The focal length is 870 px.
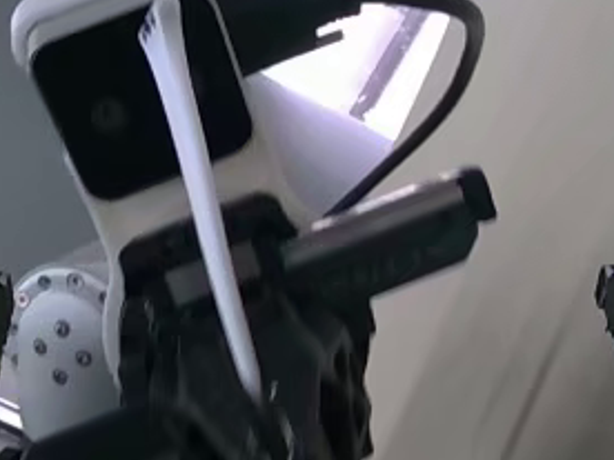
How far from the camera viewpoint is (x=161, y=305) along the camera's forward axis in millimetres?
199

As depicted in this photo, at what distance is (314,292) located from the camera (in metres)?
0.200

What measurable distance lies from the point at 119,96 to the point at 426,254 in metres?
0.079

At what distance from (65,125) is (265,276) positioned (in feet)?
0.196

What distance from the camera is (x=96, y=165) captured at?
0.207 metres

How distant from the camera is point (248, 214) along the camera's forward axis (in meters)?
0.211

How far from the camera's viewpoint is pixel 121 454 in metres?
0.191

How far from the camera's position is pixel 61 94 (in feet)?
0.659

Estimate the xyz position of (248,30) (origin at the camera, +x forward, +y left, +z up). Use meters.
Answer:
(0.210, 0.015, 0.048)

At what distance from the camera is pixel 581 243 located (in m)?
0.359

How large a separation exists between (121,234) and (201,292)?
3.1 cm

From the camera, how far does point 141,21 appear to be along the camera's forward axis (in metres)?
0.197

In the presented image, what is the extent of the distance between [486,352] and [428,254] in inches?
8.01

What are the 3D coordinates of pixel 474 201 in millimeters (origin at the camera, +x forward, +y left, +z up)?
(201, -37, 7)

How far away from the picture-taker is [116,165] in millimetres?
208

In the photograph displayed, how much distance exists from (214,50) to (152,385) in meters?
0.077

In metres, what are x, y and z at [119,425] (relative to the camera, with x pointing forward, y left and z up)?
(0.196, 0.043, -0.044)
